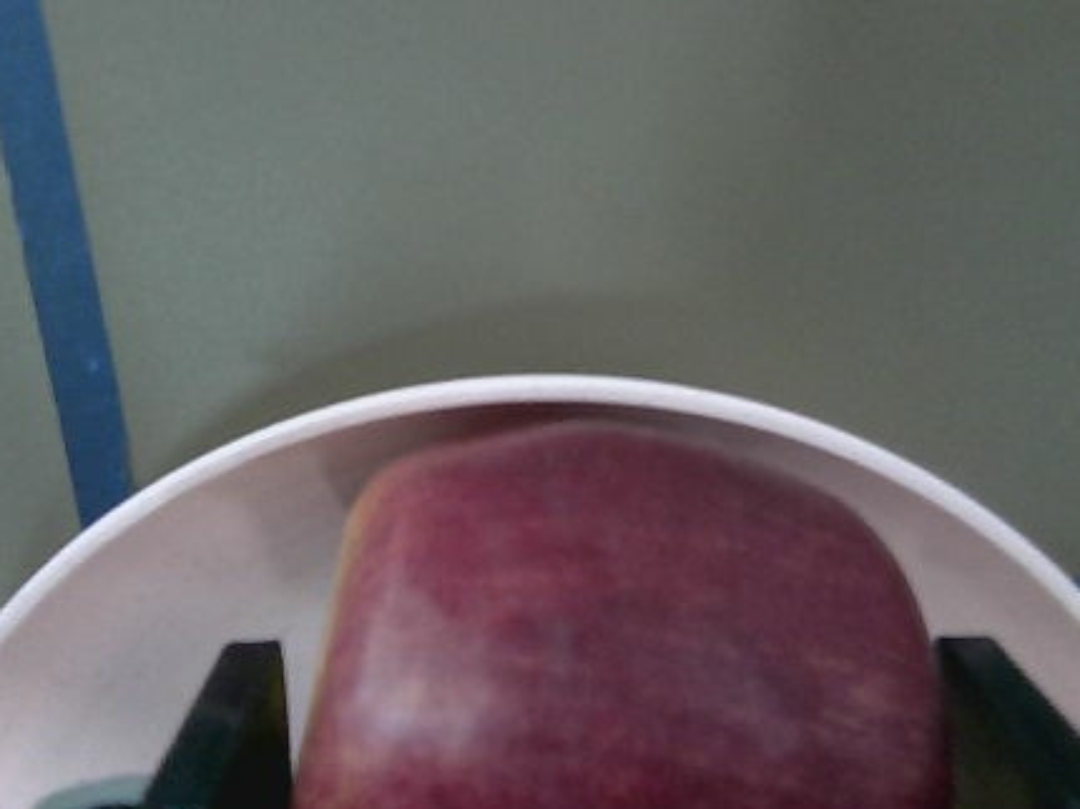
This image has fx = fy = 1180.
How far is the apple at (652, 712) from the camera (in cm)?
11.6
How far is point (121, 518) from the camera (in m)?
0.152
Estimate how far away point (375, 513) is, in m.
0.129
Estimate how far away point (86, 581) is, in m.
0.157
